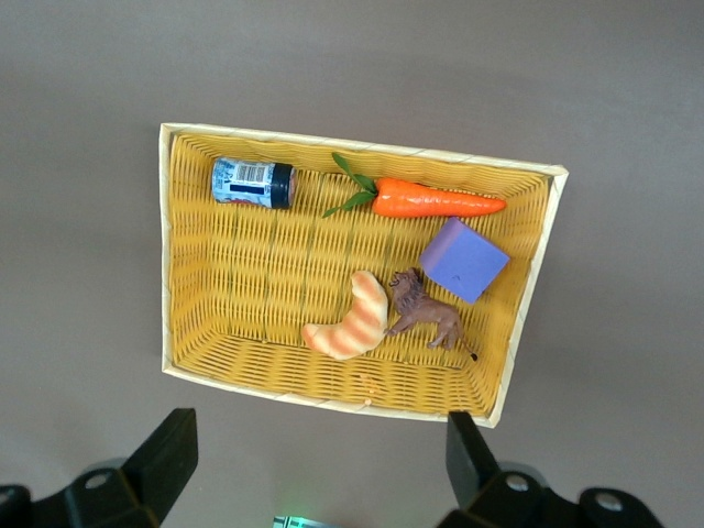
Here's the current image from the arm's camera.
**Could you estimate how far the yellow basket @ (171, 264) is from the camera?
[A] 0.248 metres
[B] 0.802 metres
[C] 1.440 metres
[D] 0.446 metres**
D

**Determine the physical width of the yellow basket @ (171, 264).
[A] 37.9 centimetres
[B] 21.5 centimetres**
A

